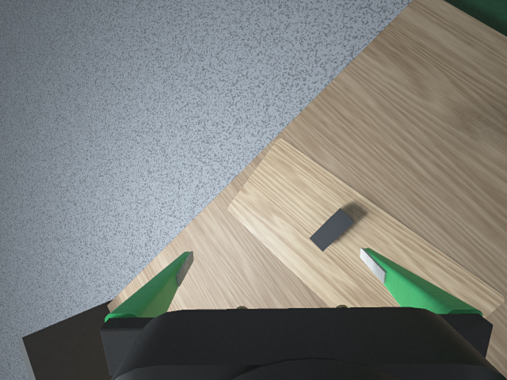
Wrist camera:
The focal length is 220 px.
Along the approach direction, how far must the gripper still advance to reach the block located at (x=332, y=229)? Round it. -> Approximately 10 in.
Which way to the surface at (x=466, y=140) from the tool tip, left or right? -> Right.
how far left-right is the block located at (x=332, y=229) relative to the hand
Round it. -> Right 5 in.
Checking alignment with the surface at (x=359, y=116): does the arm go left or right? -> Right.
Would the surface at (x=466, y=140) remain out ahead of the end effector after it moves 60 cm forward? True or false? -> False.
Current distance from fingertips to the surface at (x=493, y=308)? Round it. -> Approximately 17 in.
